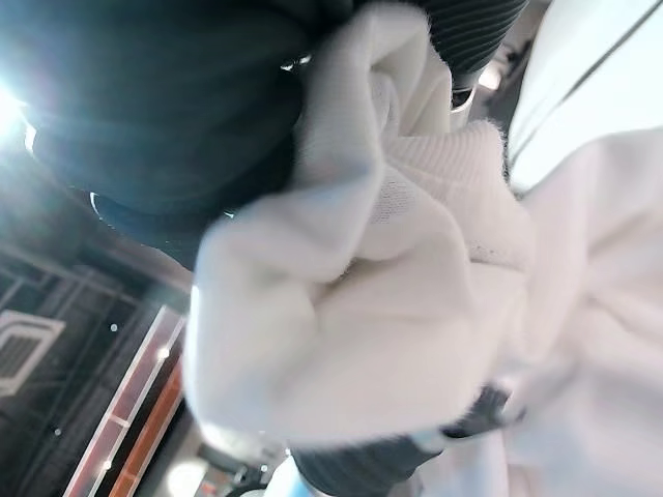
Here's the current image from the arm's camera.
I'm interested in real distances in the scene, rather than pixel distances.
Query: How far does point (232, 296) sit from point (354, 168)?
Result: Straight line: 35 millimetres.
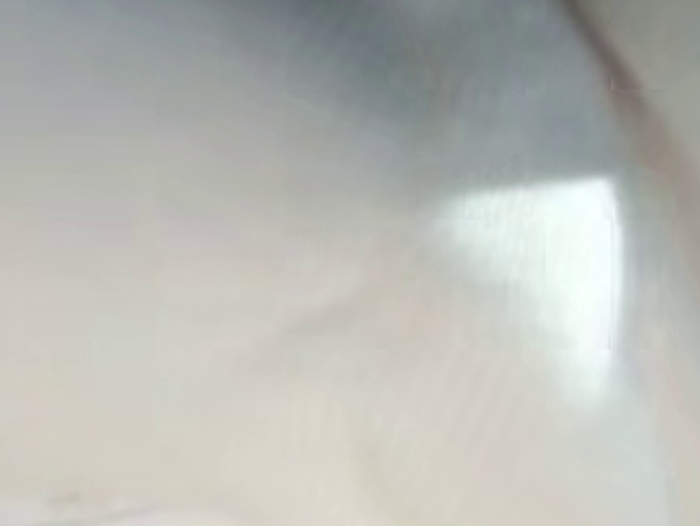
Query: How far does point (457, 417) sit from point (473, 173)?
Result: Straight line: 25 millimetres.
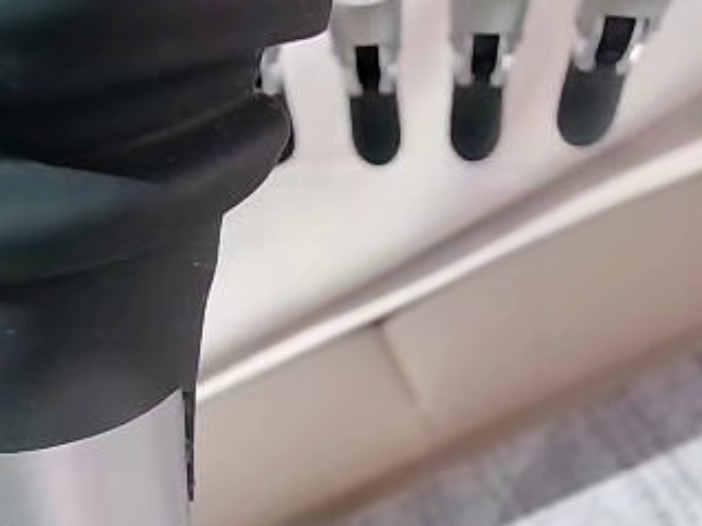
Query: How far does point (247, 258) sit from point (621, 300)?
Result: Straight line: 211 millimetres.
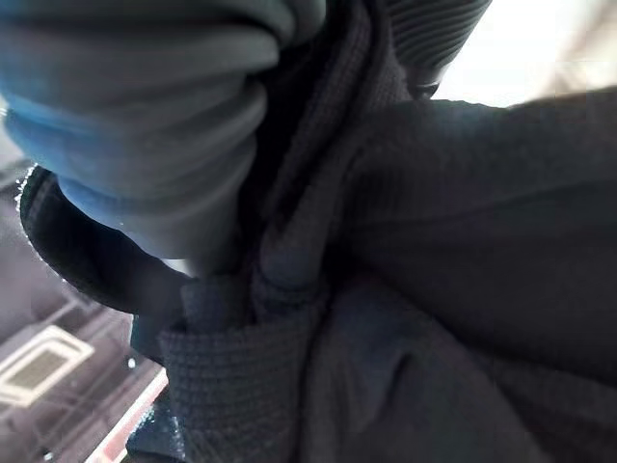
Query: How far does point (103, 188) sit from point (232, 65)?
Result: Straight line: 35 millimetres.
